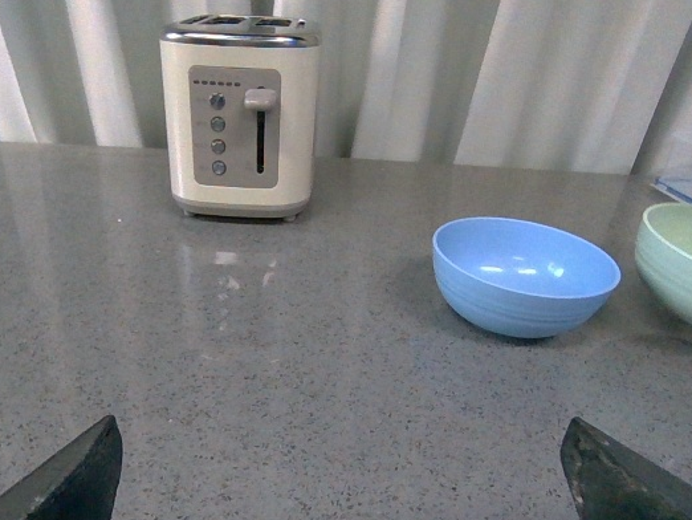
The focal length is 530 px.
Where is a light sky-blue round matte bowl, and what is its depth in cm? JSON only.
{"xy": [521, 277], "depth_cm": 44.1}
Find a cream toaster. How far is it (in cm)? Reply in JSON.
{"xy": [239, 74], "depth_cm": 46.8}
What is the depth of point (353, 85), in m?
0.752
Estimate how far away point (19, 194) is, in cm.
62.3
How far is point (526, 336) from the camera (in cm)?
37.2
